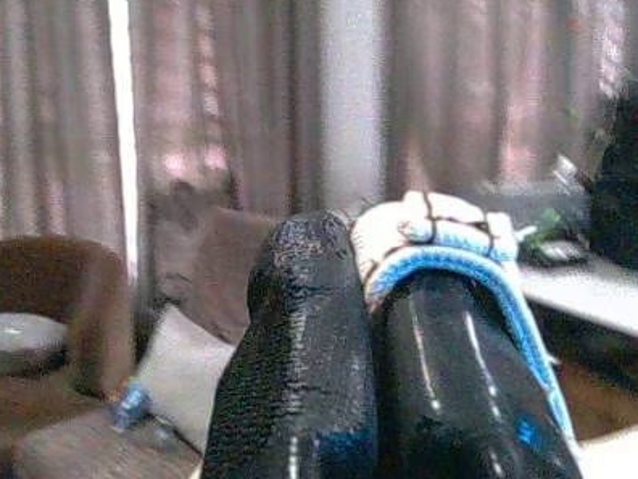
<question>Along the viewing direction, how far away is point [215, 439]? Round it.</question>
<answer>It's 6 centimeters away.</answer>
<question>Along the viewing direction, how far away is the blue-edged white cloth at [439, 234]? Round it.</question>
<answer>It's 8 centimeters away.</answer>
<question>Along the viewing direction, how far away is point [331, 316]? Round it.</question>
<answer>It's 7 centimeters away.</answer>
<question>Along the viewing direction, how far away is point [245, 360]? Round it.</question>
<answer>It's 7 centimeters away.</answer>
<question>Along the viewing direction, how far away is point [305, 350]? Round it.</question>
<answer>It's 7 centimeters away.</answer>
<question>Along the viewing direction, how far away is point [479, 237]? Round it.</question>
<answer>It's 8 centimeters away.</answer>
